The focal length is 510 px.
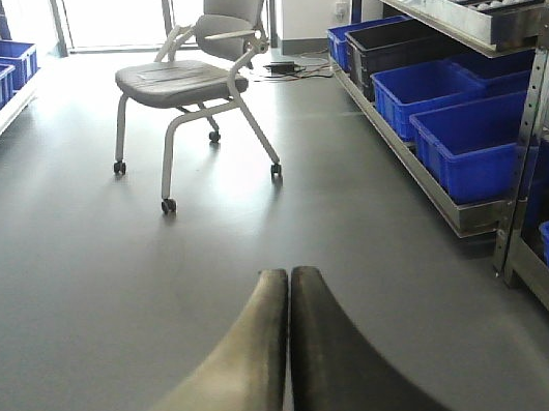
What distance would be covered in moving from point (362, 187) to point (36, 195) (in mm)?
1320

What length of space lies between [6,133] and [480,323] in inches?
96.45

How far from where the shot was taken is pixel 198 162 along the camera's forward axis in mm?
2313

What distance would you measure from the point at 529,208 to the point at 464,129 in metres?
0.454

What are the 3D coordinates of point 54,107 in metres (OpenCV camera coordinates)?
(-1.286, -0.578, 3.016)

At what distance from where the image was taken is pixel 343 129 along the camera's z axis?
2.539 metres

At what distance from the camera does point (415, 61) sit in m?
2.200

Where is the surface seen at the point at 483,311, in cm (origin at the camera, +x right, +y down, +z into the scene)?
(57.2, 29.0, 142.1)

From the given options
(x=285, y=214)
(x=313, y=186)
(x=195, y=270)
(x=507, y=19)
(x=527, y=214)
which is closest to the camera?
(x=507, y=19)

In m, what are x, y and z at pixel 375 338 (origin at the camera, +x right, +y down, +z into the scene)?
(0.265, 0.348, 1.365)

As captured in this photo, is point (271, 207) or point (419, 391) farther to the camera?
point (271, 207)

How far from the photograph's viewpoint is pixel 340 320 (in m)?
0.093

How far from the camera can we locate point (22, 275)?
5.490ft

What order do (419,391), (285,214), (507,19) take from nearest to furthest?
(419,391)
(507,19)
(285,214)

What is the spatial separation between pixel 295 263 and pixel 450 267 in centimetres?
47.8

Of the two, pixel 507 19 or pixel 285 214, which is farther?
pixel 285 214

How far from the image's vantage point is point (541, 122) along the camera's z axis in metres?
1.243

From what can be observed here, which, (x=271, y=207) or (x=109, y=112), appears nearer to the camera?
(x=271, y=207)

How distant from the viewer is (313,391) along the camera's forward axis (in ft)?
0.243

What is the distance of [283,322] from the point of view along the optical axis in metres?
0.095

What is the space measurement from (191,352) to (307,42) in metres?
2.983

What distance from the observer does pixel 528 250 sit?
136.8 cm

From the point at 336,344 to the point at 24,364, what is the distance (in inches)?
57.94
